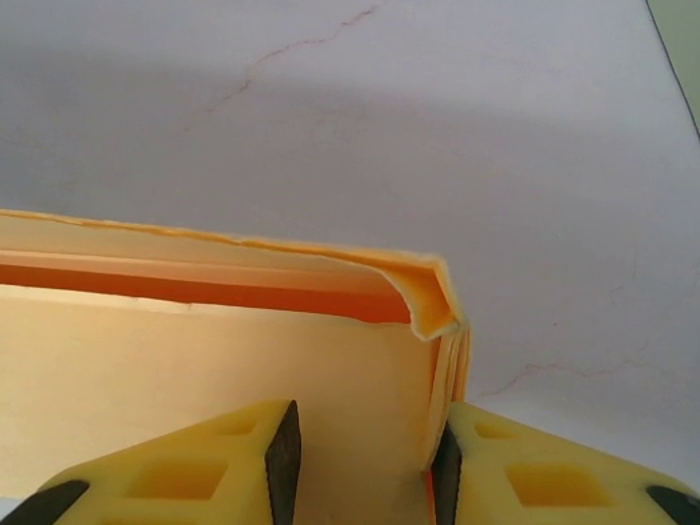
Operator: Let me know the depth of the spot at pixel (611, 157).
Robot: From the viewpoint of this photo, the spot at pixel (611, 157) is 8.3 inches away.
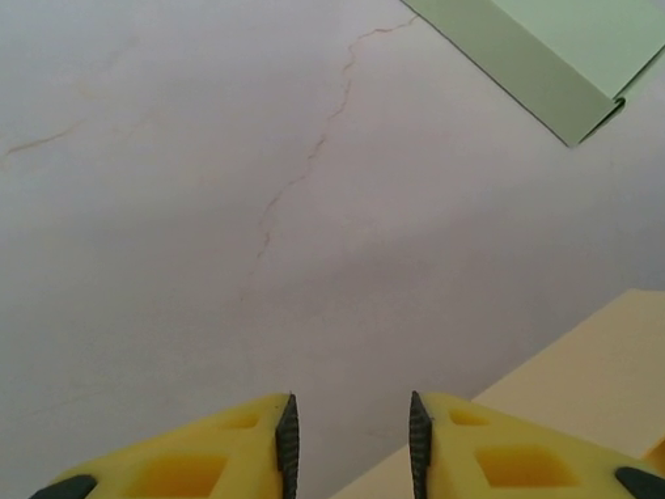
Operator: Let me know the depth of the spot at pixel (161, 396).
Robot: From the viewpoint of this photo, the spot at pixel (161, 396) is 8.1 inches away.
